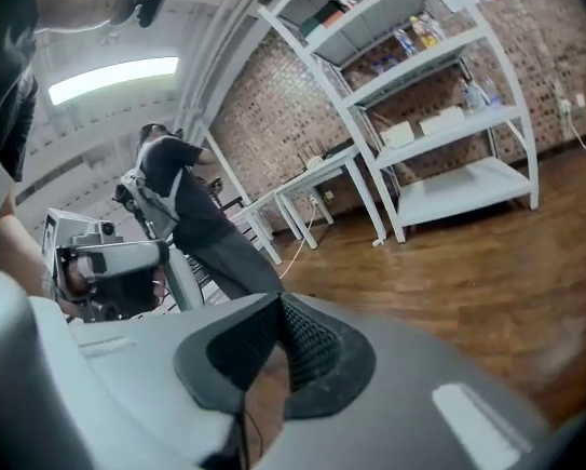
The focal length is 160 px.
**Estimate depth: pixel (x=325, y=224). Tell me briefly.**
Maybe 203 cm.

**Which one is closer up, pixel (x=255, y=81) or pixel (x=414, y=294)? Tell me briefly.**
That's pixel (x=414, y=294).

**What's the distance to pixel (x=352, y=245) from the camera position? Tell me briefly.**
Somewhere near 135 cm.

**Need depth of pixel (x=228, y=164) from the camera. Tell me briefly.**
Somewhere near 255 cm.

**How far from the camera would you say pixel (x=395, y=119) is? Tell me briefly.**
Its depth is about 106 cm.

**So is pixel (x=335, y=292) further from the camera than 44 cm, would you say?**
yes

